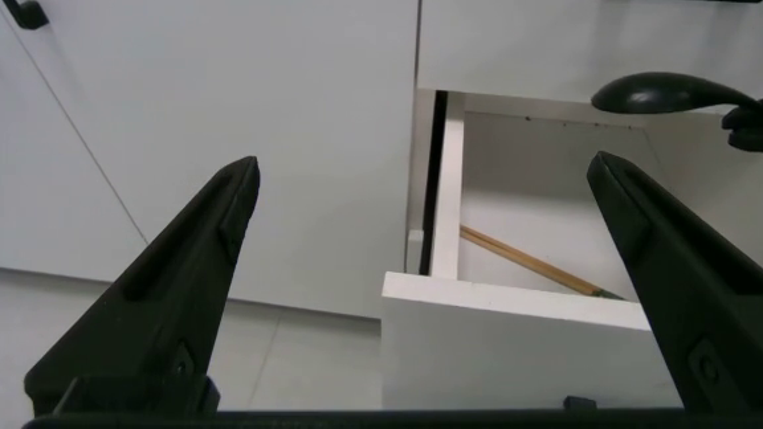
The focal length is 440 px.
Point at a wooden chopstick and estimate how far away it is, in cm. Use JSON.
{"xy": [469, 235], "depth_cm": 50.7}
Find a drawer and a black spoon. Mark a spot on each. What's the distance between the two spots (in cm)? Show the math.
Drawer: at (531, 36), depth ~ 36.1 cm
Black spoon: at (655, 92), depth ~ 25.4 cm
Offset across the image ~ 8.2 cm
Depth offset = 36.1 - 25.4 = 10.7 cm
Total distance = sqrt(offset across the image**2 + depth offset**2) = sqrt(8.2**2 + 10.7**2) = 13.5 cm
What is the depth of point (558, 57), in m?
0.37
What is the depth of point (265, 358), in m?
0.71
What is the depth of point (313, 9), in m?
0.37
